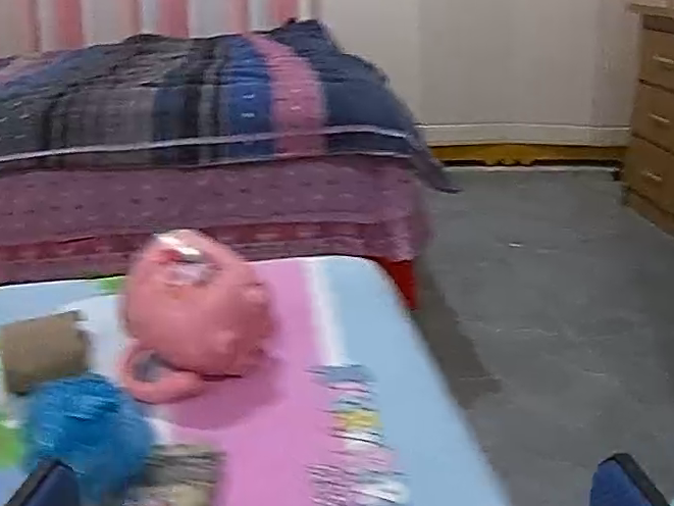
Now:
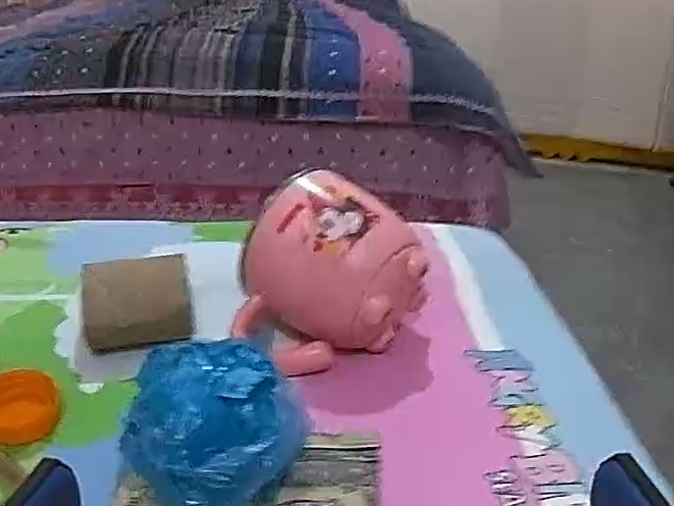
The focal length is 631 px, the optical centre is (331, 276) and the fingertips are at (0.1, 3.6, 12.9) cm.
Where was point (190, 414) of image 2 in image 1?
[53, 432]
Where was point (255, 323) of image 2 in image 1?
[138, 361]
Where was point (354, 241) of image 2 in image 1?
[204, 286]
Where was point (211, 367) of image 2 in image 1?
[65, 396]
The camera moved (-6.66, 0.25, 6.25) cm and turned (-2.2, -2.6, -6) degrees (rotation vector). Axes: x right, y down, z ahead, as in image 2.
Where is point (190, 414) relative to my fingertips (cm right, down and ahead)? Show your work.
In image 1: (53, 432)
Lens distortion: too large to triangulate
Estimated depth ≈ 18.2 cm
Right of the camera ≈ -4.2 cm
Down from the camera ≈ 4.1 cm
From the fingertips = (right, down, depth) - fingertips = (-4.2, 4.1, 18.2) - (0.1, 3.6, 12.9) = (-4.3, 0.5, 5.3) cm
Between the fingers? no
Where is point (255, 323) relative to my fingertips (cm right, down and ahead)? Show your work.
In image 1: (138, 361)
Lens distortion: too large to triangulate
Estimated depth ≈ 30.7 cm
Right of the camera = (x - centre x) * depth / focal length = (255 - 331) * 30.7 / 631 = -3.7 cm
Down from the camera = (y - centre y) * depth / focal length = (323 - 276) * 30.7 / 631 = 2.3 cm
From the fingertips = (right, down, depth) - fingertips = (-3.7, 2.3, 30.7) - (0.1, 3.6, 12.9) = (-3.8, -1.3, 17.8) cm
Between the fingers? no
